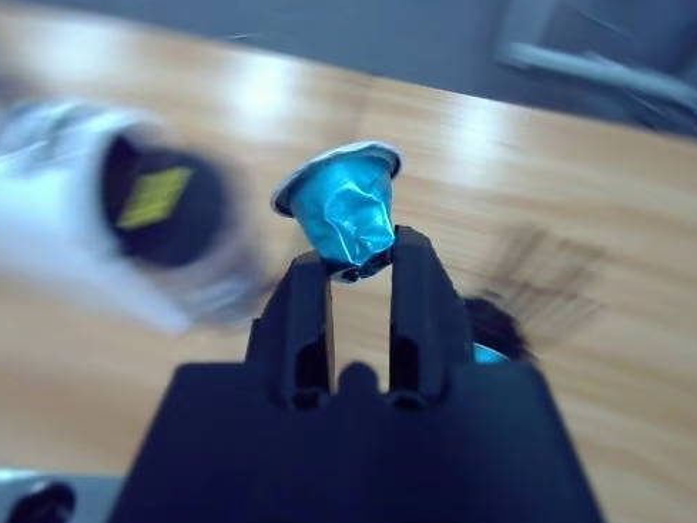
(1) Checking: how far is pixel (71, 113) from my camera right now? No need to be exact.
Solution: 0.26 m
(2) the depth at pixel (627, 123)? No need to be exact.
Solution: 1.56 m
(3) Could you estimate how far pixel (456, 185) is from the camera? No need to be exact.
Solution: 0.51 m
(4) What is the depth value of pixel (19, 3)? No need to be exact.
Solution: 1.79 m
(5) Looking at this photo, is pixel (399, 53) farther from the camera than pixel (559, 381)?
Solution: yes
